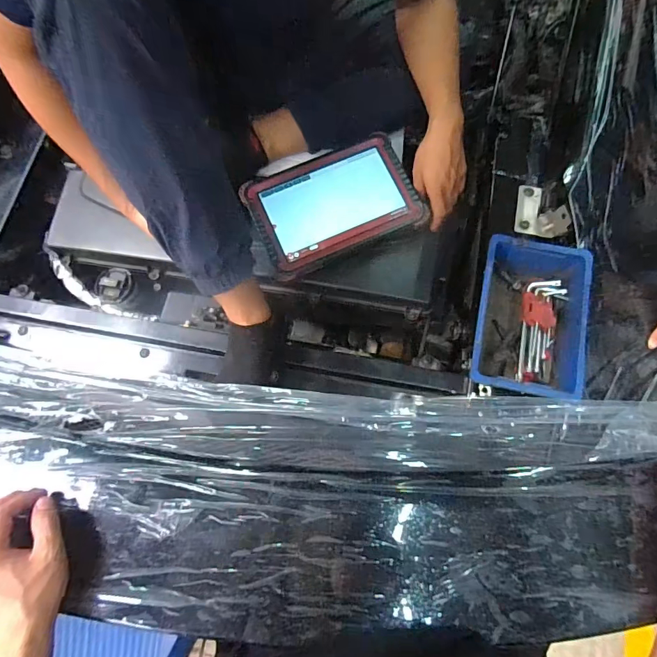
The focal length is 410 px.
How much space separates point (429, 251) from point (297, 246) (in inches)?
8.84

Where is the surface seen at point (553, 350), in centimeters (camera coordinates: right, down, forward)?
(35.8, 3.4, 63.4)

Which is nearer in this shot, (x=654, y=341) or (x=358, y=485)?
(x=358, y=485)

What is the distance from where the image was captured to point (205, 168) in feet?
1.61

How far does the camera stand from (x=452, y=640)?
40.4cm

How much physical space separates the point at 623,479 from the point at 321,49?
2.617ft

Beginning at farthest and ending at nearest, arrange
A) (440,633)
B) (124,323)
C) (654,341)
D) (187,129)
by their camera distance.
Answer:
(124,323) > (654,341) > (187,129) > (440,633)

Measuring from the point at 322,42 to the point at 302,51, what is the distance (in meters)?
0.04

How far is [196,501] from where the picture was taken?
470 millimetres

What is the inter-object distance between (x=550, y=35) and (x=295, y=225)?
2.168ft

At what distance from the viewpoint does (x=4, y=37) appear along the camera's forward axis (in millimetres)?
536

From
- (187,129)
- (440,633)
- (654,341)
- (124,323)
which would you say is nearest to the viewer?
(440,633)

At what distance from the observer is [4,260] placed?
80.3 centimetres

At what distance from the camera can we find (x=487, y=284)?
600 millimetres

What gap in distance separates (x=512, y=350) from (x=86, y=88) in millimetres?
625

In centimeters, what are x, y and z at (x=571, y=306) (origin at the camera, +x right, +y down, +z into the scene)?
(37.1, -3.4, 60.5)

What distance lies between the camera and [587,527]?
440 mm

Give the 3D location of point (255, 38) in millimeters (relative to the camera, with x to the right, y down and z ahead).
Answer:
(-116, -467, 668)

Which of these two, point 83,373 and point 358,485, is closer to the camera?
point 358,485

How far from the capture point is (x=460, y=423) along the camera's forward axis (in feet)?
1.75

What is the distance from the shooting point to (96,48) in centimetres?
37.5

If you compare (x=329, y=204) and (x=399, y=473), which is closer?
(x=399, y=473)

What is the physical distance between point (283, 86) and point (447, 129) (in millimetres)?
313
